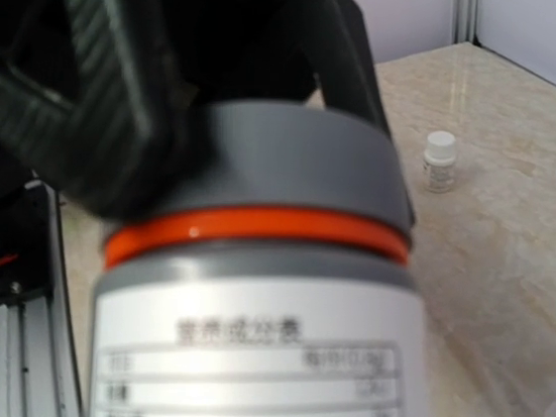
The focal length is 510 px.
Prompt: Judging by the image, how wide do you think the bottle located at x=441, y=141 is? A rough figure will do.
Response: 3 centimeters

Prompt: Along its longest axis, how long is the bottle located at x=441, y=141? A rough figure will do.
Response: 6 centimeters

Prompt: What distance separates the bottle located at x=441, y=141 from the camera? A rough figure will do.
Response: 50 centimeters

